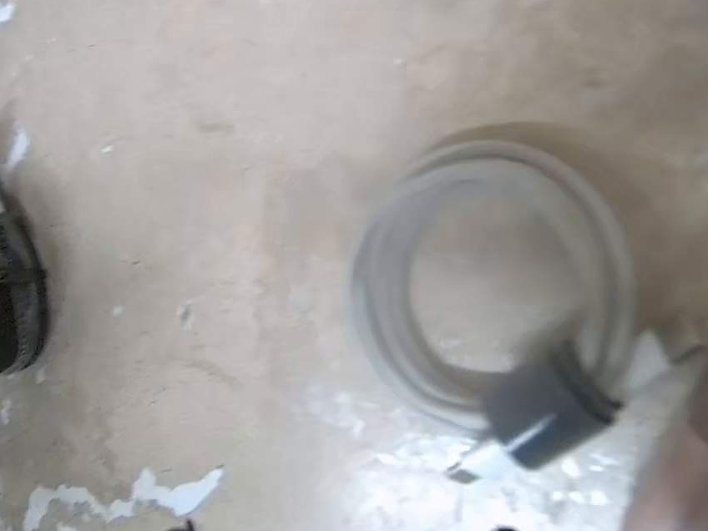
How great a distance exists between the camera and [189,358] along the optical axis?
0.20 m

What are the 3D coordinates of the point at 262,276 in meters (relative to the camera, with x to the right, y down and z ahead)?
(-0.030, 0.003, 0.184)

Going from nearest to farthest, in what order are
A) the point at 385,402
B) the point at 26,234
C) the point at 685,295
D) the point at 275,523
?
the point at 685,295 → the point at 385,402 → the point at 275,523 → the point at 26,234

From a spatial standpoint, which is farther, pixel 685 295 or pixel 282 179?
pixel 282 179

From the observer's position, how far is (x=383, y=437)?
0.17 m

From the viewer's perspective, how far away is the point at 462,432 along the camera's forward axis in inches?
6.11

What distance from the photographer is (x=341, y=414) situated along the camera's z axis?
0.571ft

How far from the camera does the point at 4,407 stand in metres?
0.27

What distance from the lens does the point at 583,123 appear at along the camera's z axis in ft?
0.43

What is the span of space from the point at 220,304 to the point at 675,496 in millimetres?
139

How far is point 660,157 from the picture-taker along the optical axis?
0.413ft

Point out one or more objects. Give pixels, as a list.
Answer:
- coiled white cable (492, 271)

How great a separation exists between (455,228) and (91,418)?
178mm

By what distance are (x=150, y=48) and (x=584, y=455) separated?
18.5 cm

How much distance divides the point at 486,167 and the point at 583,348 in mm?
46

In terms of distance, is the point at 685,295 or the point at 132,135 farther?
the point at 132,135

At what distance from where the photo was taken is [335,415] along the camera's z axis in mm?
175

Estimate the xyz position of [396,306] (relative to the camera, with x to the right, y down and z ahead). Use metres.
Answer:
(0.012, 0.011, 0.161)
